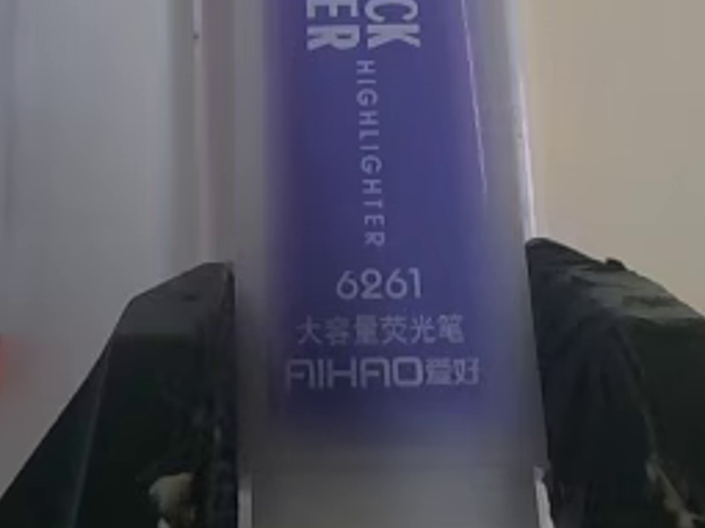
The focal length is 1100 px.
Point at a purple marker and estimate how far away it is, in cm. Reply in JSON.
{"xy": [385, 297], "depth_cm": 8.6}
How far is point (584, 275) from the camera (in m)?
0.087
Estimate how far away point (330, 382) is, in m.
0.084
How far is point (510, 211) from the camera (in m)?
0.090
